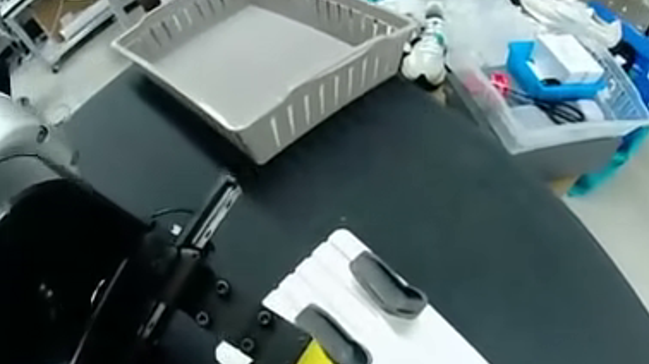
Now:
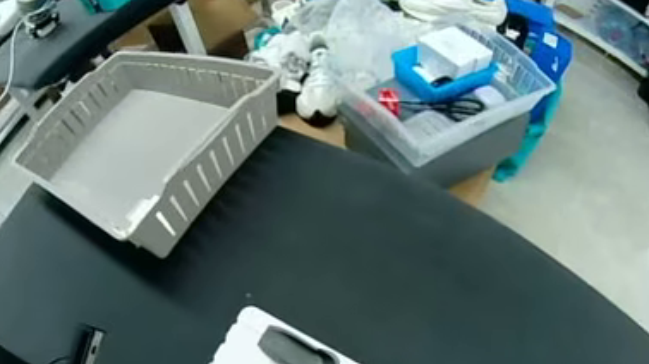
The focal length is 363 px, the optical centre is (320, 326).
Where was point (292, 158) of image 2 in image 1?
[405, 108]
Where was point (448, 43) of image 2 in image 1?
[564, 49]
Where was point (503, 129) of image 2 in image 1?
[596, 145]
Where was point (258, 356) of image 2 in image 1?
[344, 277]
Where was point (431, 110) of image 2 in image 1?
[535, 106]
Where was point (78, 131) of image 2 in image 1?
[188, 29]
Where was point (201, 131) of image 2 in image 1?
[326, 57]
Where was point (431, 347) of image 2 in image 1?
[504, 317]
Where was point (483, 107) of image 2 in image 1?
[583, 118]
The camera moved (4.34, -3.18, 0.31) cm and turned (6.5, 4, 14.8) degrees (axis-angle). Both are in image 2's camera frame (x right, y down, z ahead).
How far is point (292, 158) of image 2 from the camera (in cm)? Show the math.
In image 1: (405, 108)
Lens distortion: too large to triangulate
Depth by eye ≈ 37.1 cm
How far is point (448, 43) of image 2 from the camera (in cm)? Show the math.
In image 1: (564, 49)
Lens distortion: too large to triangulate
Depth by eye ≈ 45.1 cm
